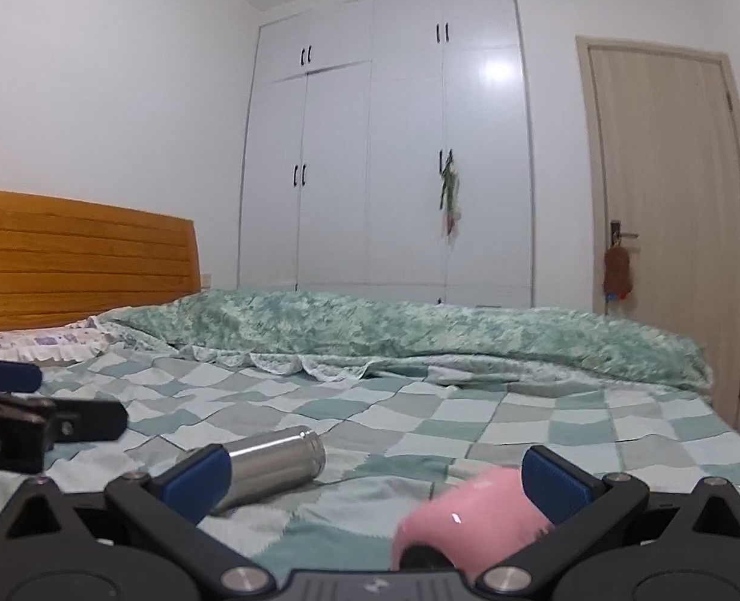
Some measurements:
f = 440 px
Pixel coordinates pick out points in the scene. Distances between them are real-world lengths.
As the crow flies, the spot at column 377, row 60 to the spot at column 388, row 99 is 0.29 m.
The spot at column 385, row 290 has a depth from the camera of 2.34 m.
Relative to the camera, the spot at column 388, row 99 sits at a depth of 2.34 m.
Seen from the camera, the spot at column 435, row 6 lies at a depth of 2.24 m.
